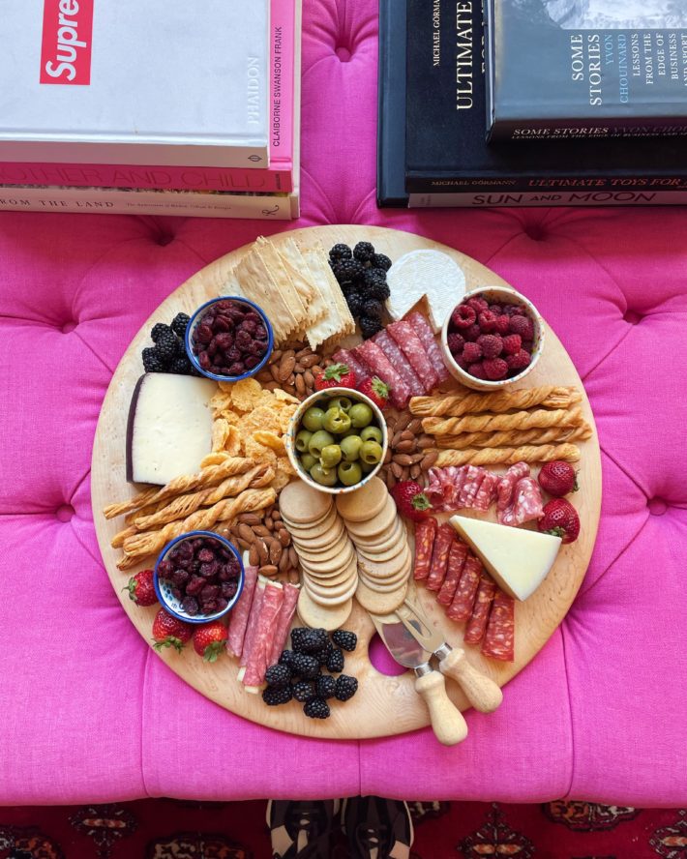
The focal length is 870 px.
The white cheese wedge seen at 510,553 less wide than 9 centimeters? Yes
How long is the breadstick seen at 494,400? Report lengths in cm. 16.6
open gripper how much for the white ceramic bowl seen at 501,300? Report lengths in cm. 10.1
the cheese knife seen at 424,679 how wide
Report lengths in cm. 2.4
